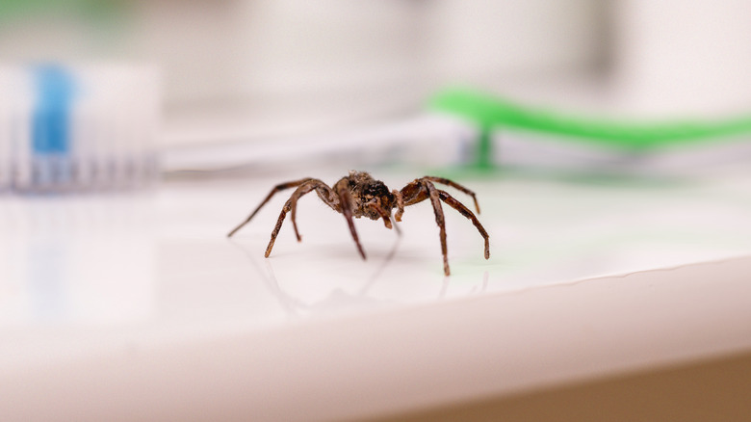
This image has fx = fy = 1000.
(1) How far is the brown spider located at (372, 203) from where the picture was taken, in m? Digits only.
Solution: 0.146
